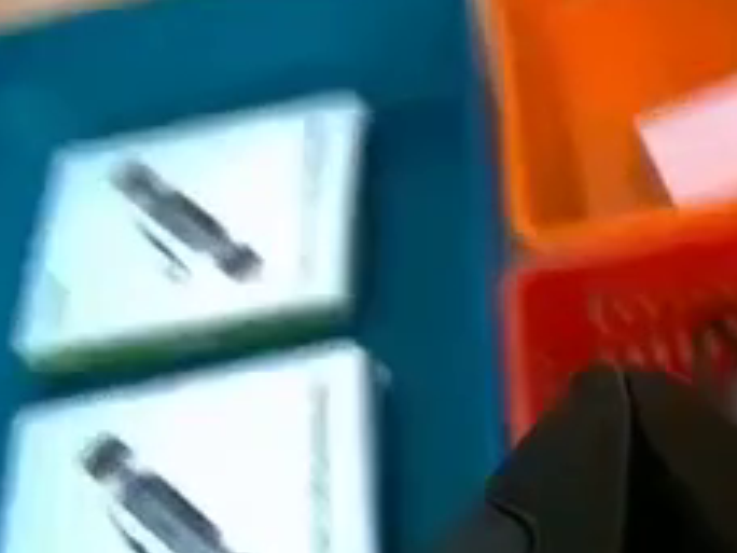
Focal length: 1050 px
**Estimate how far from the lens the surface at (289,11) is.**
approximately 35.2 cm

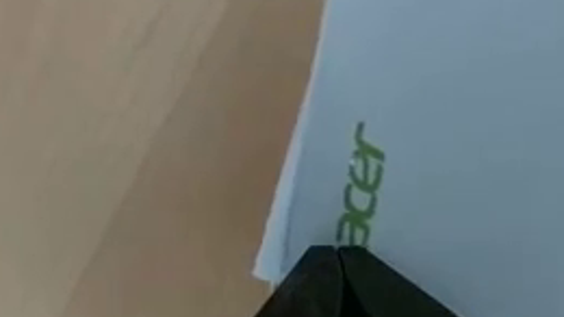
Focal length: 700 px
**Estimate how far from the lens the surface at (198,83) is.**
approximately 10.2 cm

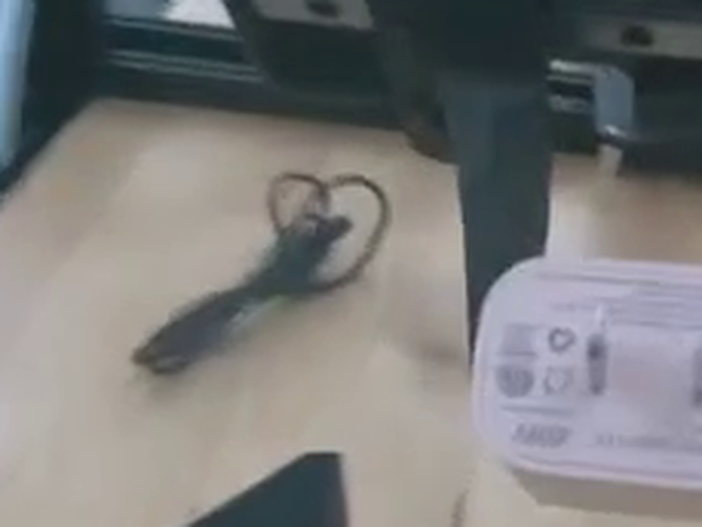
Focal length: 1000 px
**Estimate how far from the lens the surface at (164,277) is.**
approximately 47.0 cm

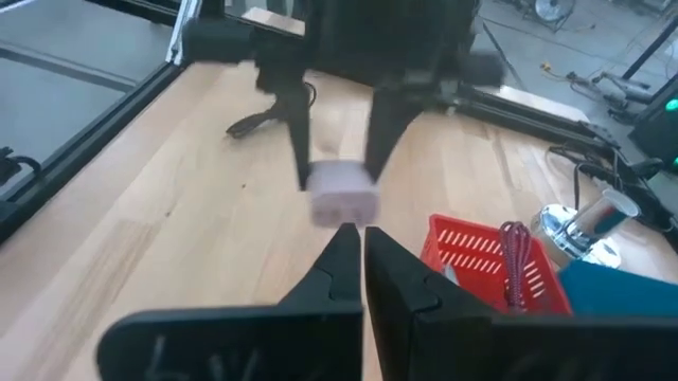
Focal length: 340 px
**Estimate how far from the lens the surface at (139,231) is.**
approximately 28.7 cm

